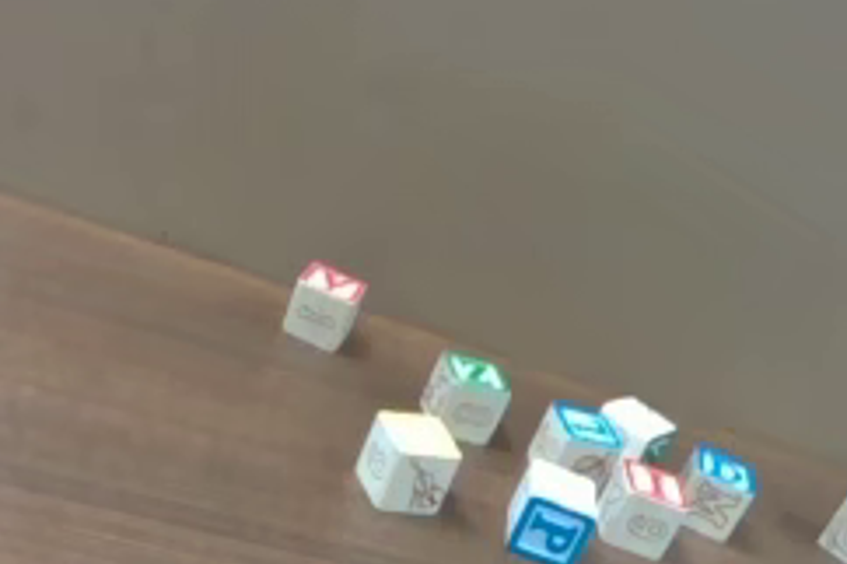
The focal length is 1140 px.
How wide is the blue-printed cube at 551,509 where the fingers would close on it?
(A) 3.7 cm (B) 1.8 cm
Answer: A
